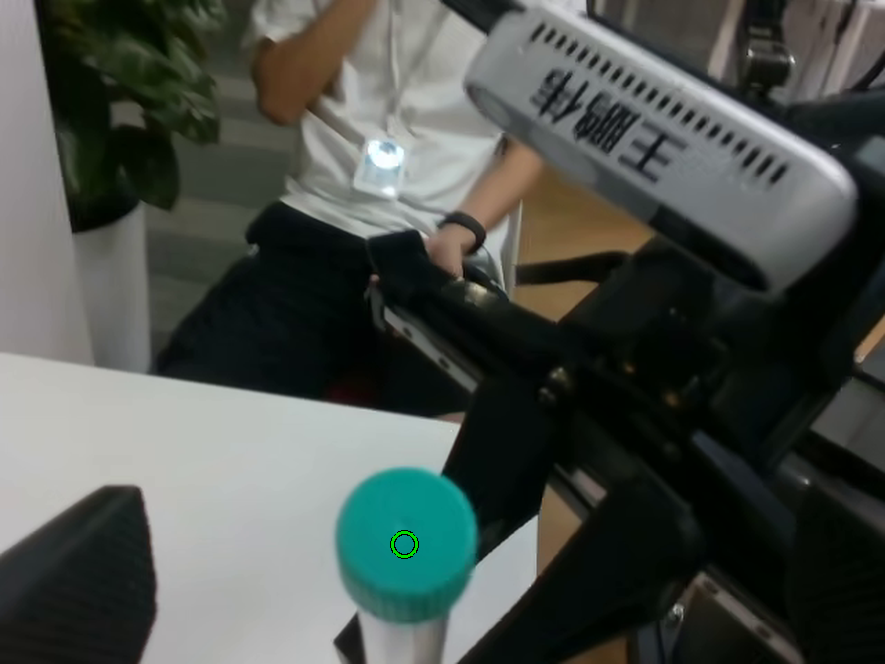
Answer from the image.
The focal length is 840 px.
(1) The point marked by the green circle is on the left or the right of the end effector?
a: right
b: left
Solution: b: left
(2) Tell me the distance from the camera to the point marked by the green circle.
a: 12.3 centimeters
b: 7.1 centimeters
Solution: a: 12.3 centimeters
